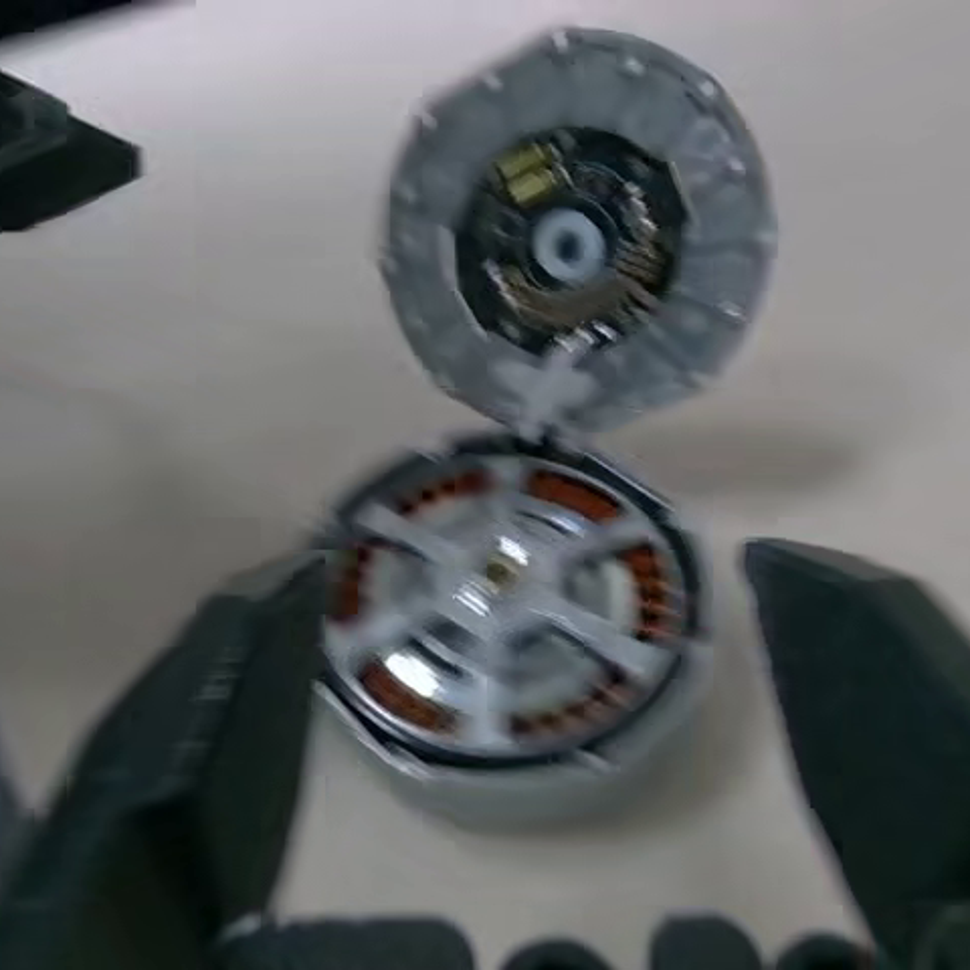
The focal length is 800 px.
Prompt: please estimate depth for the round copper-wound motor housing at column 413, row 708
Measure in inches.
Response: Somewhere near 6.7 in.

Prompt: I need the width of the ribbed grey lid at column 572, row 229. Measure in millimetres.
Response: About 90 mm.

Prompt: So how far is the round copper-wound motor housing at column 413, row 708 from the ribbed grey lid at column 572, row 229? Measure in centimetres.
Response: It's about 11.5 cm.

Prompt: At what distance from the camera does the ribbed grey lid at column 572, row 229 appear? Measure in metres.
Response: Somewhere near 0.187 m.

